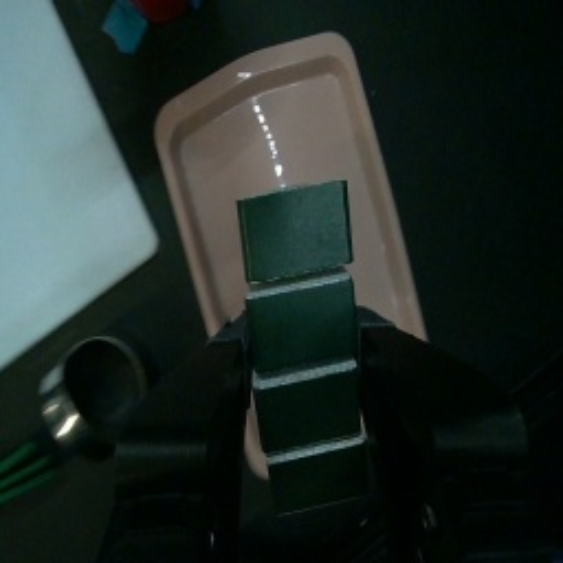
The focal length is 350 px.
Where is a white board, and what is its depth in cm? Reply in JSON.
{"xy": [45, 159], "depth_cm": 23.3}
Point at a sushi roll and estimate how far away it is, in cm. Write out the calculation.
Location: (297, 238)
Edge pixels: (252, 351), (355, 343)
Span in pixels = sqrt((355 - 252)^2 + (351 - 343)^2) = 103 px
Physical span ≈ 2.9 cm
Depth = focal length * physical span / span in pixels = 350 * 2.9 / 103 = 9.9 cm
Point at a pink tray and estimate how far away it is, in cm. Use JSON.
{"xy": [238, 115], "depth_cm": 24.9}
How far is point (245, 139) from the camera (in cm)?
25.0
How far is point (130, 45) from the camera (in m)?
0.237
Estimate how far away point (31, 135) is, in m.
0.232
